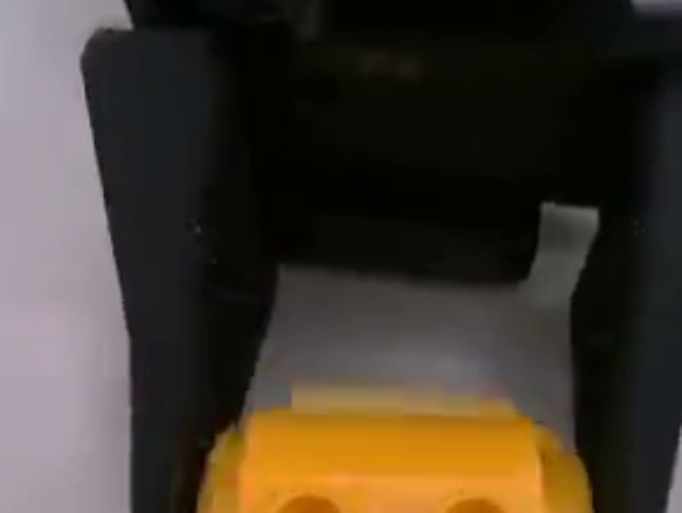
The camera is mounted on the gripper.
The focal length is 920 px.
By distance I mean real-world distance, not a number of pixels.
Between the spot at pixel column 659, row 436 and the spot at pixel column 506, row 90, what's the distance? A rough figure will do. Don't use digits.
Two inches
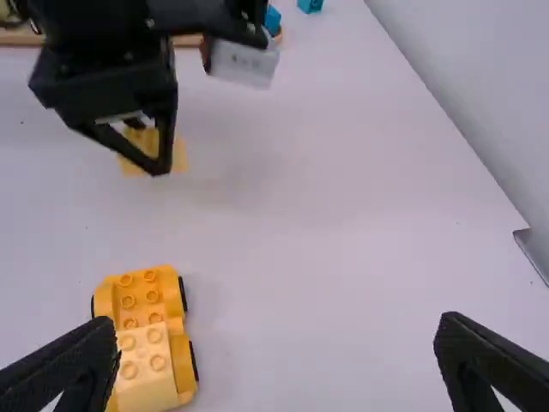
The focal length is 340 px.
Between the wheeled assembly @ column 153, row 343 and the spot at pixel column 126, row 384, what's the distance? A rough figure will do. Don't use digits.
One inch
